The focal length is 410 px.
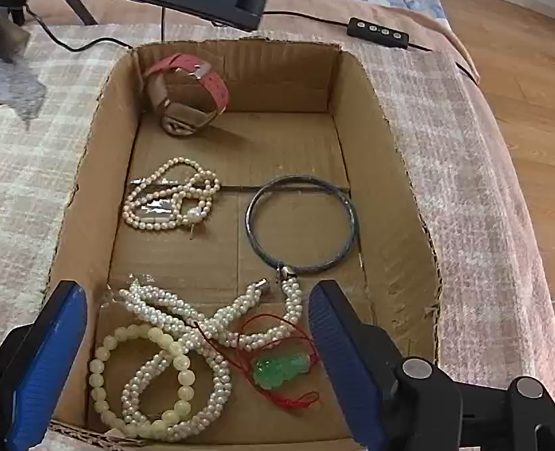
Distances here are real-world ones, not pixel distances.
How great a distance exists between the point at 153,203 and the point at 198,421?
0.464 feet

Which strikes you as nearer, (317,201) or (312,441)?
(312,441)

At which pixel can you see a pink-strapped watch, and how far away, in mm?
[187, 97], 303 mm

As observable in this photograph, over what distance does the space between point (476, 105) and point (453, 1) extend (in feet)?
3.898

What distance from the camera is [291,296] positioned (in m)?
0.224

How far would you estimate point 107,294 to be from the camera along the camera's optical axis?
22.1 centimetres

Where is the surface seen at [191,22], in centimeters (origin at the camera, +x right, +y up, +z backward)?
(-8.6, 21.6, -39.6)

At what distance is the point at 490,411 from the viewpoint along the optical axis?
0.249 ft

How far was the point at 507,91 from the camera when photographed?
38.32 inches

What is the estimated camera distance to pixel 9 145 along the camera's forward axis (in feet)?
0.918

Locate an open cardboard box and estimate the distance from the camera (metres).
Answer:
(395, 164), 0.228 metres

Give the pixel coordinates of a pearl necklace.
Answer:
(170, 194)

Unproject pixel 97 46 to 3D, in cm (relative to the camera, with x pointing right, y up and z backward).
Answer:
(-17.8, 18.1, -36.0)

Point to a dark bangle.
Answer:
[304, 221]

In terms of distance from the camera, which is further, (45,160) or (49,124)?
(49,124)

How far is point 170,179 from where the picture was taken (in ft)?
0.887

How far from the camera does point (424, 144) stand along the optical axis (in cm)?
32.0

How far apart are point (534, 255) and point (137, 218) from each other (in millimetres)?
308

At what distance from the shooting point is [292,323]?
0.701ft

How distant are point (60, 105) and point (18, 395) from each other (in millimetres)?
316

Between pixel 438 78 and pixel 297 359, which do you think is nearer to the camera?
pixel 297 359
